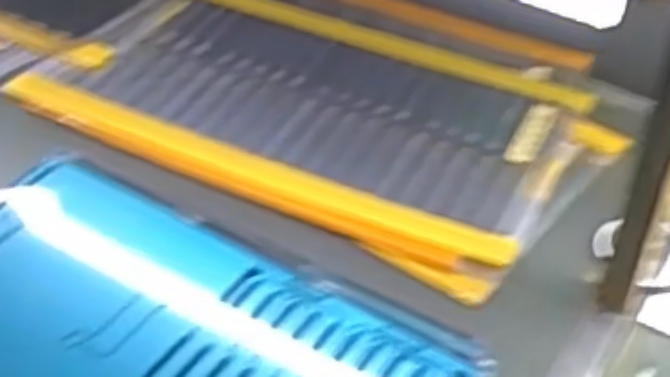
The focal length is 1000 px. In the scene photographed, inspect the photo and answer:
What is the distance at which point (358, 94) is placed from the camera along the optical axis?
1014 mm

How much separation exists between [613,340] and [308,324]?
24.3cm

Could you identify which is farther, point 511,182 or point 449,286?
point 511,182

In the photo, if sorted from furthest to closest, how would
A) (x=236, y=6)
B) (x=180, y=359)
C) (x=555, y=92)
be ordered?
(x=236, y=6) > (x=555, y=92) > (x=180, y=359)

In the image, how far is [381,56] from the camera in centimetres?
106.1

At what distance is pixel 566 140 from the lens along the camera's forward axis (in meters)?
0.97

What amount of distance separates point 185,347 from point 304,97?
1.109 feet

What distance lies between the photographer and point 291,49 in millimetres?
1080

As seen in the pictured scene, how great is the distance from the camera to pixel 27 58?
1.06m

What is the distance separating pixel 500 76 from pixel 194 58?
322 millimetres

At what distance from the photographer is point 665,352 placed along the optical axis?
2.626ft

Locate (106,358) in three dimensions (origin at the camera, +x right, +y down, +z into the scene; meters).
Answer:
(-0.173, 0.129, 0.764)

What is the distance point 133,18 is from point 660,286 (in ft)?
2.07

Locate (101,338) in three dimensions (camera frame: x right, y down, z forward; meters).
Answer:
(-0.181, 0.116, 0.780)

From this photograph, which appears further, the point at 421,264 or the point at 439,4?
the point at 439,4

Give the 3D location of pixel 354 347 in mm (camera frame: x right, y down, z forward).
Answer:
(15, 123, 776)

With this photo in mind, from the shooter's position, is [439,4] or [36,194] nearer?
[36,194]

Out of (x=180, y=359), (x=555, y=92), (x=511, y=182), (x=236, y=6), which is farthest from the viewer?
(x=236, y=6)

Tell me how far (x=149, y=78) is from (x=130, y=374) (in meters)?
0.39

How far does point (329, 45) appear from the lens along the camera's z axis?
1.08 m

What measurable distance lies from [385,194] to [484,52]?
0.806ft

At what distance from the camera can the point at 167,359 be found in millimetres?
758

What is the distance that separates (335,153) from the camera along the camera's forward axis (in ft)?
3.13
